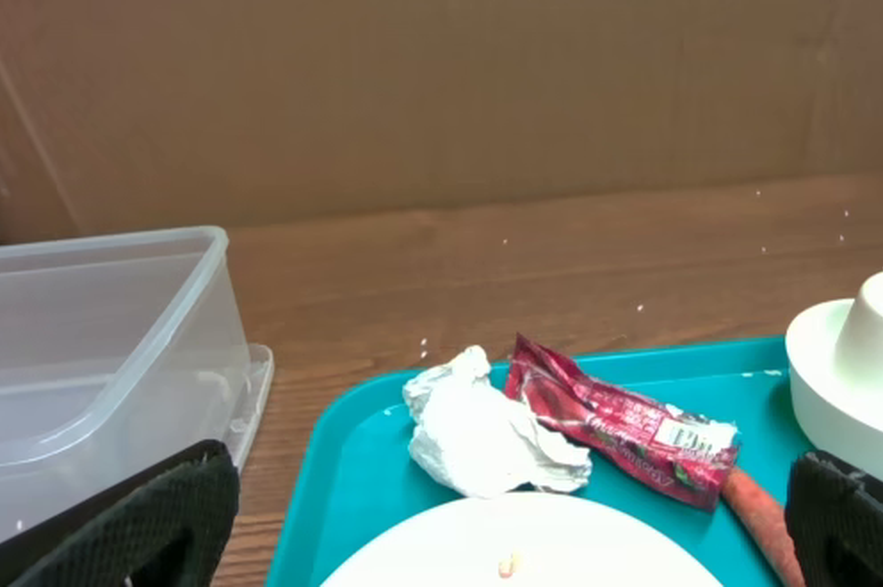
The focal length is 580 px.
**Question:** Robot, is the tissue at <483, 447> under 8 cm from your finger tips?
**Answer:** No

**Question:** How far does the red wrapper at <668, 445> sit to either side of the jaws (cm)? Answer in a sentence.
**Answer:** Compared with the fingertips, the red wrapper sits off to the side by 7.9 cm right.

**Question:** Move the end effector until it points at the white plate at <581, 543> — how far in each direction, sideways and vertical (cm)? Answer in a sentence.
**Answer:** The lateral and vertical move bringing the gripper in line with the white plate at <581, 543> is 2.9 cm right and 14.3 cm down.

**Question:** The white plate at <581, 543> — how far ahead of the fingertips along the approach axis (cm)? Answer in a sentence.
**Answer:** In the pointing direction, the distance still to close between the jaws and the white plate at <581, 543> is 10.0 cm.

**Question:** Teleop check — nudging the hand 37 cm forward, would it still be short of the red wrapper?
**Answer:** No

